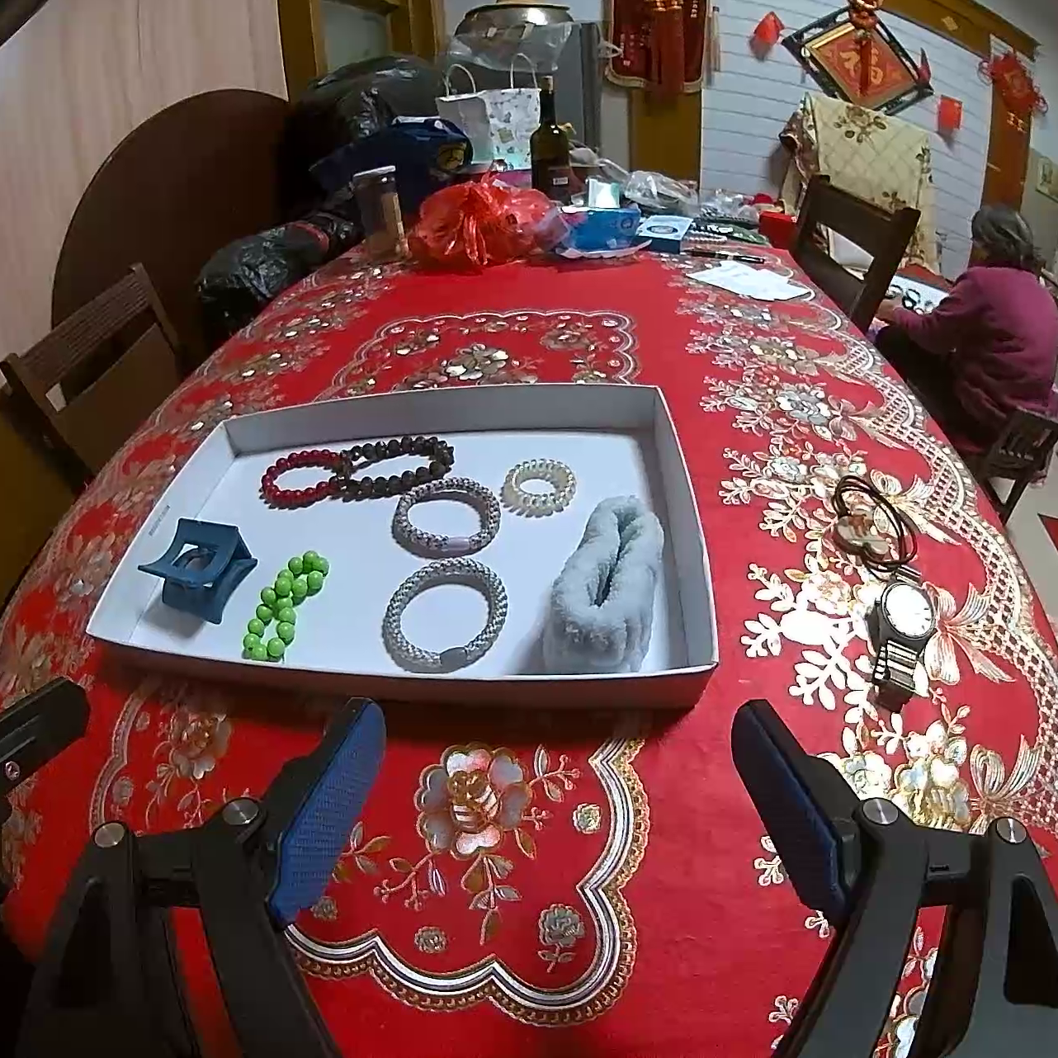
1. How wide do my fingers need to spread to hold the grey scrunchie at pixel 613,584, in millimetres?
The grey scrunchie at pixel 613,584: about 39 millimetres.
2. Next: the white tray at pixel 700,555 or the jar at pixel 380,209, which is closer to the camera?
The closer one is the white tray.
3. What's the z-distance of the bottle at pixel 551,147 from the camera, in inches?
That's 28.3 inches.
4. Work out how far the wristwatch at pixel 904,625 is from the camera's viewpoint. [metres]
Its depth is about 0.210 metres.
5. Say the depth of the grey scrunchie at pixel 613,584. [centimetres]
Close to 19.3 centimetres.
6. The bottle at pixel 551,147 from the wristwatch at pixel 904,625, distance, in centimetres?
roughly 99.0 centimetres
